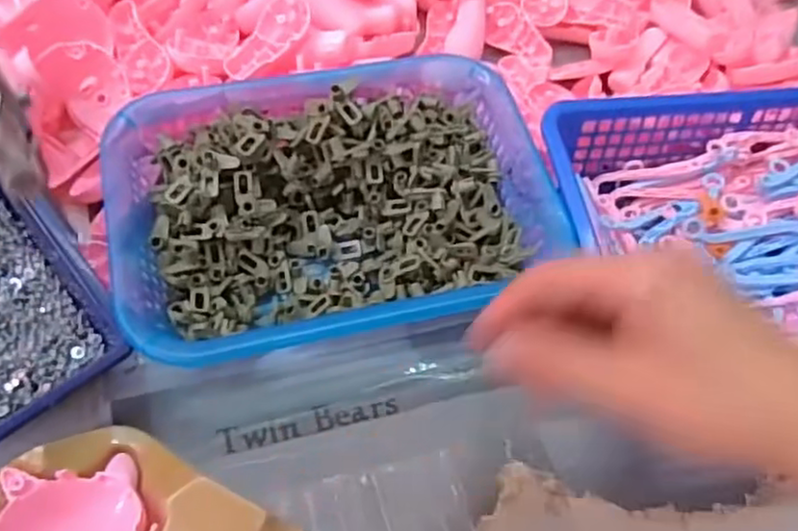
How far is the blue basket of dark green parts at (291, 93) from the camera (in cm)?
42.1
